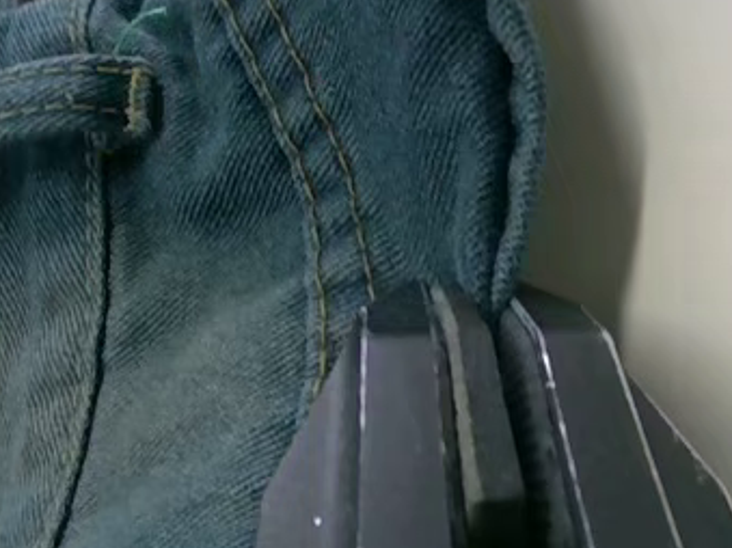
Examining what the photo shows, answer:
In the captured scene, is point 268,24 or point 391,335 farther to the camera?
point 268,24

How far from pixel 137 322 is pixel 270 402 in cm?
2.9

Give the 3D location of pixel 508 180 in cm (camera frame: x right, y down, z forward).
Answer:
(1.4, -0.9, 8.5)

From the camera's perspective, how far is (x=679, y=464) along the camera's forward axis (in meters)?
0.062

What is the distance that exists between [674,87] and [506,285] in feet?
0.108

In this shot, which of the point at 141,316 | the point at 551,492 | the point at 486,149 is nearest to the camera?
the point at 551,492

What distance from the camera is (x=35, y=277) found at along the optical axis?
0.437 ft

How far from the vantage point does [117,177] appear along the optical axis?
127mm

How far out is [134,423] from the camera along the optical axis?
0.114 meters

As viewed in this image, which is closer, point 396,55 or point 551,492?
point 551,492

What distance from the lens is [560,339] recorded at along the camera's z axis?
72 mm

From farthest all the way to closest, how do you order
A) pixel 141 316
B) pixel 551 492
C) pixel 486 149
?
pixel 141 316, pixel 486 149, pixel 551 492

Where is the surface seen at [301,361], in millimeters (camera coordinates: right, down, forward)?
(-8, 10, 102)

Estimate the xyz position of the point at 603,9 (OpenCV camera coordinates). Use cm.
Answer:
(2.8, -3.2, 10.2)

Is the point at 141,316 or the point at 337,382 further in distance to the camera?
the point at 141,316

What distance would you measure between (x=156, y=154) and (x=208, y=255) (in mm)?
18

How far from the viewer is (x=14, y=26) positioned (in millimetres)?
139

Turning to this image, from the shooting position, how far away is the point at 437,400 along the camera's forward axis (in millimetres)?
65

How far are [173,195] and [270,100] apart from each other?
0.020 meters

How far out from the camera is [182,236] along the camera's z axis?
0.120 m

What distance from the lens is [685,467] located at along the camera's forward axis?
62 mm

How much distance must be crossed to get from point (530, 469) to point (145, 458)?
0.200 ft

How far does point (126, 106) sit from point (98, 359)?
3.7 centimetres
